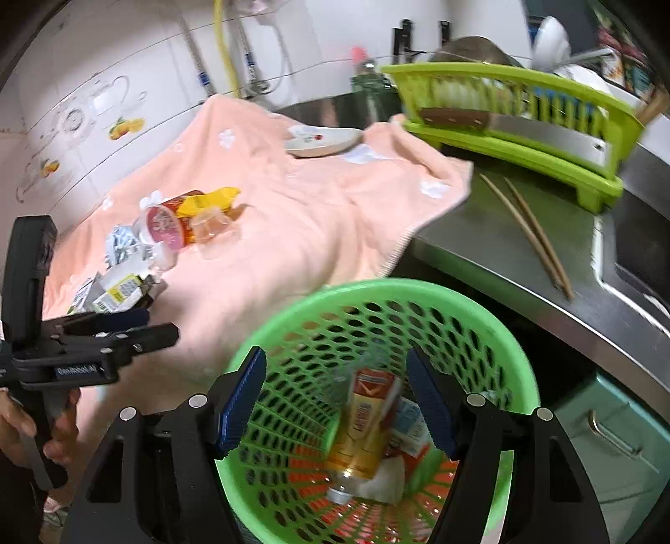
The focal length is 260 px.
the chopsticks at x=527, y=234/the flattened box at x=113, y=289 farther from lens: flattened box
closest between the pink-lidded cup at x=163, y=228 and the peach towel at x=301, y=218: peach towel
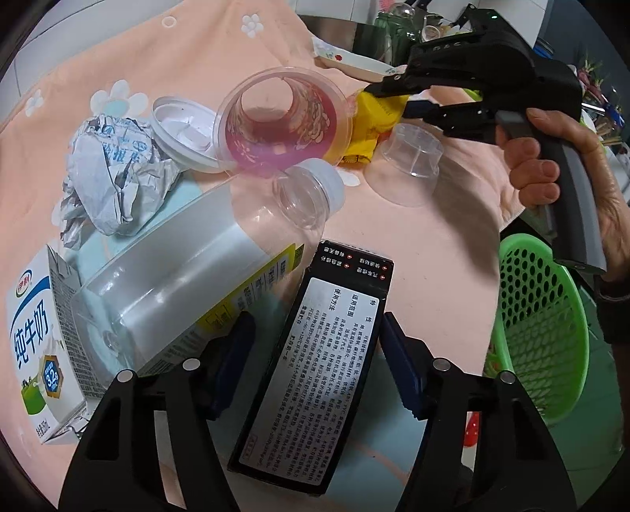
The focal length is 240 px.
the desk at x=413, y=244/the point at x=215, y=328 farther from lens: desk at x=413, y=244
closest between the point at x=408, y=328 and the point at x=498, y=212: point at x=408, y=328
